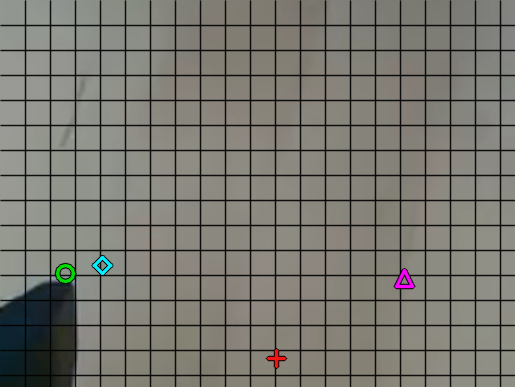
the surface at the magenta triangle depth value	0.277 metres
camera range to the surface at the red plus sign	0.264 metres
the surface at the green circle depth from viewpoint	0.256 metres
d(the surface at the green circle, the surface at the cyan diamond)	0.011 metres
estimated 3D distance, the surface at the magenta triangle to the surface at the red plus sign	0.049 metres
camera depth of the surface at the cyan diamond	0.259 metres
